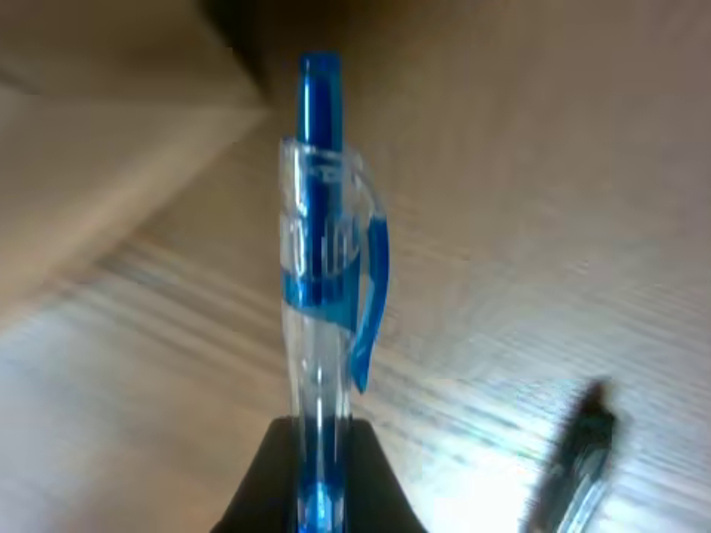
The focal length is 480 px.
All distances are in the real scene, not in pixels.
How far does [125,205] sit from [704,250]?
0.606ft

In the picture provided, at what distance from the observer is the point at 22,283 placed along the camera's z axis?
0.608ft

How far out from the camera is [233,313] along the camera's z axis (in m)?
0.173

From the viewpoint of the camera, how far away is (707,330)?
14.9cm

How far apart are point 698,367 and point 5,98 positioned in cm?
24.8

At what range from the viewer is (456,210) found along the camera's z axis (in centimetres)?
15.0

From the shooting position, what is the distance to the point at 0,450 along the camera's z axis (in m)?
0.216

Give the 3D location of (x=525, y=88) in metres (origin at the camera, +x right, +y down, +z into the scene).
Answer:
(0.047, -0.050, 0.137)

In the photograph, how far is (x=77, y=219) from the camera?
17.3cm

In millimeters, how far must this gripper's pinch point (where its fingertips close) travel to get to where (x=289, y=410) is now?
90

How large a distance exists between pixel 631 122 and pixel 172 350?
170 millimetres

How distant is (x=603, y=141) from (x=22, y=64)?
0.189 meters

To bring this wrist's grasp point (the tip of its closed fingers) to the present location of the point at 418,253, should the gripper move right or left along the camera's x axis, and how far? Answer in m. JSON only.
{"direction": "right", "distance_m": 0.027}

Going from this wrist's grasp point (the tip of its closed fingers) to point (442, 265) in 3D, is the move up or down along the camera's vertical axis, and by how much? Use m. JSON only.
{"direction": "up", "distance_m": 0.035}

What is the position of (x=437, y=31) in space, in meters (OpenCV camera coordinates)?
(0.023, -0.066, 0.136)

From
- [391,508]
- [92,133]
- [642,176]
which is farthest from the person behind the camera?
[92,133]

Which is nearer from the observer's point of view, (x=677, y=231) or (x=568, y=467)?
(x=677, y=231)

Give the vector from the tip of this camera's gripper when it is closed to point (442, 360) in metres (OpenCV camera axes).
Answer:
(0.036, -0.003, 0.071)

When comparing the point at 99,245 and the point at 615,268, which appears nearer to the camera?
the point at 615,268

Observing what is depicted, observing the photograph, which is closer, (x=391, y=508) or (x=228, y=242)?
(x=391, y=508)

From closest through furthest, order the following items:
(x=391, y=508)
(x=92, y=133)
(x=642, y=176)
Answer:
(x=391, y=508), (x=642, y=176), (x=92, y=133)

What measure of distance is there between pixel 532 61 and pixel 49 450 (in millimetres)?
248

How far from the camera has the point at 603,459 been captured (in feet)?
0.542

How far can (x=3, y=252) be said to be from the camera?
18.3cm

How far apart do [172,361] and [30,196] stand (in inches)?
3.27

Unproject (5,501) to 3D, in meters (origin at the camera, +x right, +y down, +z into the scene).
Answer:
(-0.174, 0.117, 0.225)

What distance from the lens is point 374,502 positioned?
62mm
